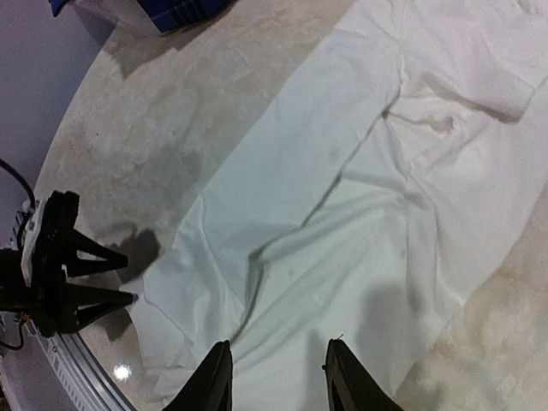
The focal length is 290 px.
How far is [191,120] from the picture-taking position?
30.5 centimetres

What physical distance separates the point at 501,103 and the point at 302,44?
7.77 inches

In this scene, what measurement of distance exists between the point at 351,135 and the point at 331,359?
171mm

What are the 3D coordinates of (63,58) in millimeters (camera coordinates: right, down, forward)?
(-433, -298, 437)

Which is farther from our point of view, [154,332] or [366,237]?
[154,332]

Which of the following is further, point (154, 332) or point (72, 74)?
point (72, 74)

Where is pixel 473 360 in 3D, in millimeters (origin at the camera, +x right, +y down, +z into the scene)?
(148, 116, 162)

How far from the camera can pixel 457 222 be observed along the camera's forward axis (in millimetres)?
182

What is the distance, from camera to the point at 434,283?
18.2 centimetres

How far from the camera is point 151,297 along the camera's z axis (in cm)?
28.1

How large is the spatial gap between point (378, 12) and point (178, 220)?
0.288 meters

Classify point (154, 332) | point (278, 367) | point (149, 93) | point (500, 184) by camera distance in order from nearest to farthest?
point (500, 184), point (278, 367), point (154, 332), point (149, 93)

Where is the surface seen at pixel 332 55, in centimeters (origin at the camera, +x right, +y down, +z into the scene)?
(5.0, -13.0, 23.0)

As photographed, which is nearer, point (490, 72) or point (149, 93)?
point (490, 72)

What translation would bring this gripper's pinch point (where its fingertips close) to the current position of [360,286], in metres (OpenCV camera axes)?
(0.060, 0.007, 0.107)

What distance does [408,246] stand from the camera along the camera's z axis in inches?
7.58

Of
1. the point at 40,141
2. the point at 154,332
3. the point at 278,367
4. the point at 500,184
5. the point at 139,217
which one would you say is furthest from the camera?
the point at 40,141

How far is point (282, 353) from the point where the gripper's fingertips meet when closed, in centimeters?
14.6

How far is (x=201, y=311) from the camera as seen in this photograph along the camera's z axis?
0.256 metres

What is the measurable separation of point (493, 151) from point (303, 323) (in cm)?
20.1

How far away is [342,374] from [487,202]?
0.179m

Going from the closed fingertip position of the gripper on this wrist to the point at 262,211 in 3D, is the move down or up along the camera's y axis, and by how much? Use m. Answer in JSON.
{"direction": "up", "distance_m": 0.047}

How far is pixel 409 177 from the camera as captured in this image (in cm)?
20.3

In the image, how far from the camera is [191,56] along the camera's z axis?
0.331 metres

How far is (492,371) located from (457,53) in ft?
0.878

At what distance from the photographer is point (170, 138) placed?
0.313 metres

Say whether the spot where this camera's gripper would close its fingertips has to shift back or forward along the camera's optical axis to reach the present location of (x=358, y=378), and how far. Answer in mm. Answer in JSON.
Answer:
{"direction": "back", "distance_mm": 27}
